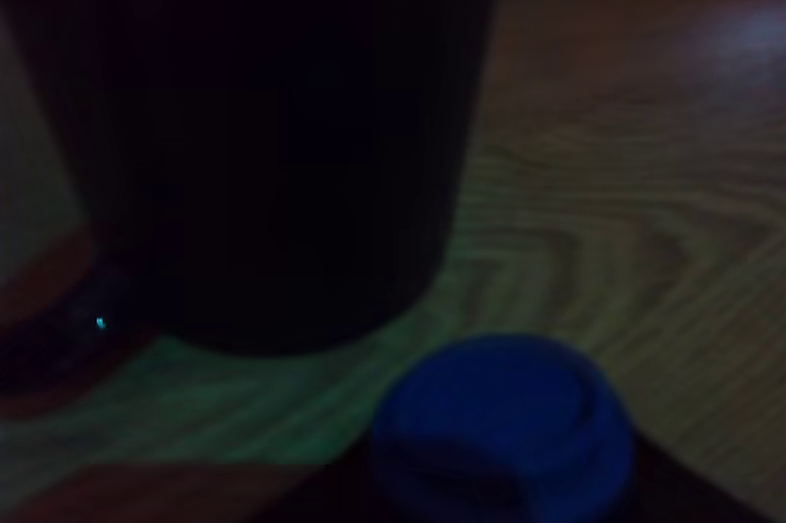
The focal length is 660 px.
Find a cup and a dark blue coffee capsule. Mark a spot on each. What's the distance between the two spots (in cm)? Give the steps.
Cup: pixel (289, 123), depth ≈ 9.5 cm
Dark blue coffee capsule: pixel (503, 435), depth ≈ 8.4 cm
Gap in the image plane ≈ 5.2 cm
Depth gap = 9.5 - 8.4 = 1.1 cm
Distance = √(gap in the image plane² + depth gap²) = √(5.2² + 1.1²) = 5.3 cm
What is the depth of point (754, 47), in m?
0.24
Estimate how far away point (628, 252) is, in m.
0.17
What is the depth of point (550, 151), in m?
0.19
